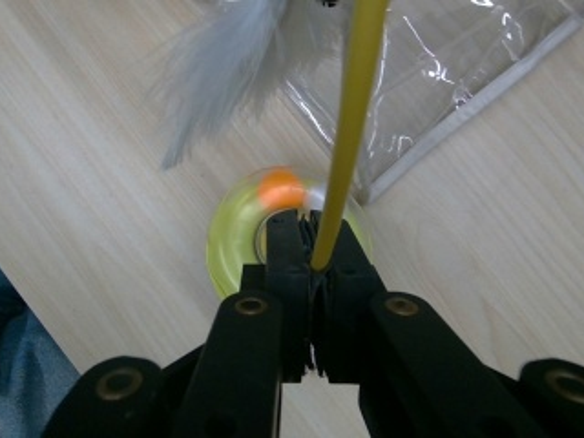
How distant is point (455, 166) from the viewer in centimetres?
28.4

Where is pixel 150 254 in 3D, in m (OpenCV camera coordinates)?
(-0.100, 0.025, 0.275)

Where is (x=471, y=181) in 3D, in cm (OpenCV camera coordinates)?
(12.5, -2.6, 28.4)

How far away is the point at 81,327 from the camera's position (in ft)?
0.895

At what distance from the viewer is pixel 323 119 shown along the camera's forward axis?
28.0cm

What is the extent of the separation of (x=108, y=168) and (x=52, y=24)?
11.4cm

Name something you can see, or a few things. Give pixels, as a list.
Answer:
- clear bag (448, 62)
- orange ball (280, 188)
- thin yellow rod (345, 128)
- grey feather (216, 70)

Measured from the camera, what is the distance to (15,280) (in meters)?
0.272

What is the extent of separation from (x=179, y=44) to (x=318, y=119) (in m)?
0.113

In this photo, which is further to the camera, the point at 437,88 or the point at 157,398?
the point at 437,88

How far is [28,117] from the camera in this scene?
274 millimetres

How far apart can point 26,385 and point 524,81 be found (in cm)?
43.5

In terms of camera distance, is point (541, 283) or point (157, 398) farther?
point (541, 283)

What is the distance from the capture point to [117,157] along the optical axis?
275mm

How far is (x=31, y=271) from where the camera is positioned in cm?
27.2

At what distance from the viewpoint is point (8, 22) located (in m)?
0.274

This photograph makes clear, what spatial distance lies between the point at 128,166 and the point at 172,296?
9.7 cm
